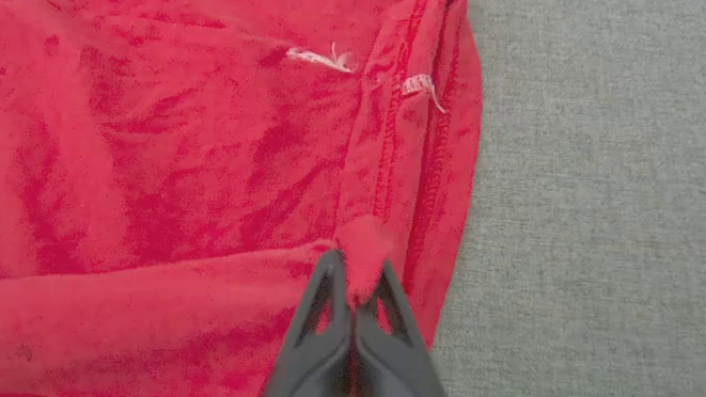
Q: how far away is point column 486, row 242 from point column 49, row 79
Use mm. No need to be exact. Number only.
A: 169
Q: Tell me the distance from the viewpoint to point column 636, row 83. Use mm. No need to be exact. Number only.
A: 204
Q: Camera-to-point column 347, row 142 range? Use mm. No need to be exact. Number only.
A: 188
Q: What's the depth of point column 646, row 275 in this frame? Use mm. No need to be exact. Number only.
A: 172
Q: Estimate the distance that separates point column 397, row 132 and point column 646, row 275. Use mm. No need to be exact. Number only.
A: 94
Q: Camera distance of point column 419, row 135? Use mm. No need to be exact. Number only.
A: 181
Q: How far away does point column 486, row 242 sit from the point where this was shot? Use mm. No need to be exact. Number only.
A: 176
Q: Is point column 49, row 79 out past 400 millimetres from the camera?
A: No.
